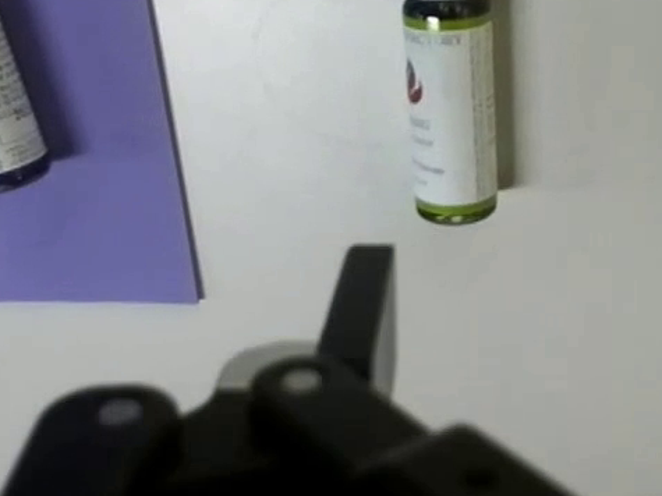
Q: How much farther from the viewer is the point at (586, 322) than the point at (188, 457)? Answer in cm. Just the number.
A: 19.9
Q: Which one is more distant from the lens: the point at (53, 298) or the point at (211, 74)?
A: point at (53, 298)
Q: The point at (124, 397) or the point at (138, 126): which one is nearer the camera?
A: point at (124, 397)
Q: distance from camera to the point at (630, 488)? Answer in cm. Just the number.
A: 33.9
